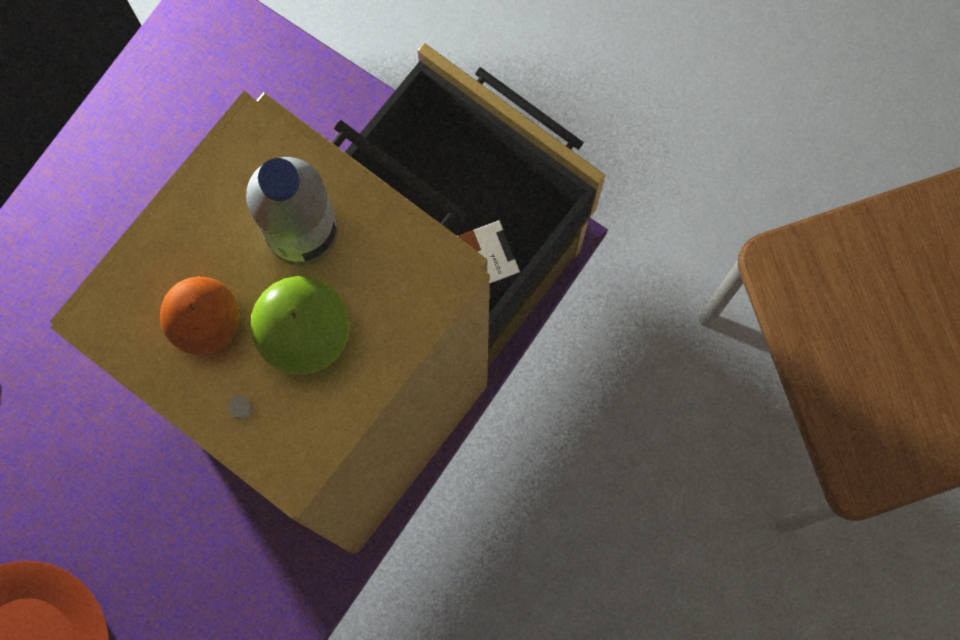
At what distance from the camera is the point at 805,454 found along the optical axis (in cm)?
265.3

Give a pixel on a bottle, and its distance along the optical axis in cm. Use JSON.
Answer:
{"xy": [292, 210], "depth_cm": 116.7}

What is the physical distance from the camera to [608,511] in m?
2.634

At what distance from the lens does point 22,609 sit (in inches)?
72.01

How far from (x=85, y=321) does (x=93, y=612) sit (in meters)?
0.649

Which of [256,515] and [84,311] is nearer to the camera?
[84,311]

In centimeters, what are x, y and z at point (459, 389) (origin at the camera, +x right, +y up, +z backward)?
(-2.2, -7.5, -164.7)

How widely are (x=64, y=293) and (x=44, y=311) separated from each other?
3.3 centimetres

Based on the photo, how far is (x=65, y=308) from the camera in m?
1.283

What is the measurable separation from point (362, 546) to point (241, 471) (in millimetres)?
608

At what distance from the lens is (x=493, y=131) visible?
1.694m

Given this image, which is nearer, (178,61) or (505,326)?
(505,326)

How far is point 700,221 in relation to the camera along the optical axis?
2.735 m

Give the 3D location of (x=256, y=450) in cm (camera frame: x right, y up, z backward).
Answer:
(-18.3, -10.7, -126.0)

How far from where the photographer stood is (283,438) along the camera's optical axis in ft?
4.139

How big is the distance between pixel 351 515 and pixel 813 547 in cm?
129.5

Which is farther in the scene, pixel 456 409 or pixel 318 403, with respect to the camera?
pixel 456 409

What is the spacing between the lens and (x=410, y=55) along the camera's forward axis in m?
2.797
